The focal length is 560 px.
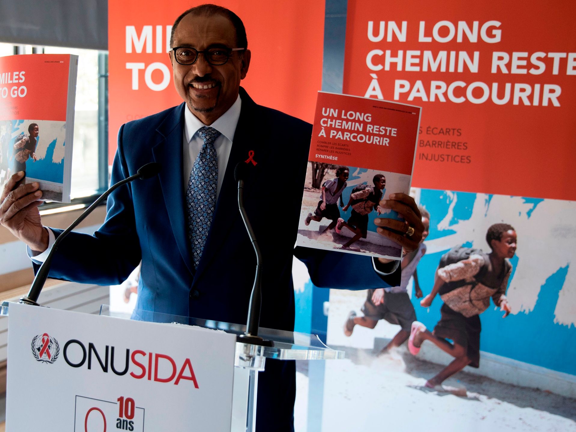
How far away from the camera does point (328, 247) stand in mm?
1226

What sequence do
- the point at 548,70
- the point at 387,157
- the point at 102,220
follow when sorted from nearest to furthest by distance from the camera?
the point at 387,157 → the point at 548,70 → the point at 102,220

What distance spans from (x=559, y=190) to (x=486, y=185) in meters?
0.30

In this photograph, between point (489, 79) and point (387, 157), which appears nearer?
point (387, 157)

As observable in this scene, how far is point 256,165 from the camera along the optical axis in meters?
1.47

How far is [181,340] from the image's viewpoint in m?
0.84

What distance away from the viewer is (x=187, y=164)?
4.98 ft

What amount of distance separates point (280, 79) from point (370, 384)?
5.56 ft

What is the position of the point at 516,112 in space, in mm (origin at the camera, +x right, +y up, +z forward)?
(1006, 459, 2561)

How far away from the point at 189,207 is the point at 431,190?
1606mm

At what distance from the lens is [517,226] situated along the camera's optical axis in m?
2.71

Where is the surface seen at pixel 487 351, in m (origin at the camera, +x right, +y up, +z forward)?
(0.99, -0.67, 2.86)

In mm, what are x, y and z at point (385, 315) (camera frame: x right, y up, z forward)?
(510, -524, 2999)

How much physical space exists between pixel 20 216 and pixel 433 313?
7.15 ft

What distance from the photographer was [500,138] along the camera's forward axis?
259 cm

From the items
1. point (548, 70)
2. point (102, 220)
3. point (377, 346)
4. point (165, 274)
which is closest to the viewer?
point (165, 274)

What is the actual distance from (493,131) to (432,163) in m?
0.30

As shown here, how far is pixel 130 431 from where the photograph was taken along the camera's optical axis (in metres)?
0.85

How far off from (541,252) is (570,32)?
3.20ft

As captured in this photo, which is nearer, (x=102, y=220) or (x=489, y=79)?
(x=489, y=79)

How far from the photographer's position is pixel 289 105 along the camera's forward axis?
9.13ft

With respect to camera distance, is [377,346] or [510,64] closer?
[510,64]

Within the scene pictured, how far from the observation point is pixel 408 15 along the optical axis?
2600 millimetres
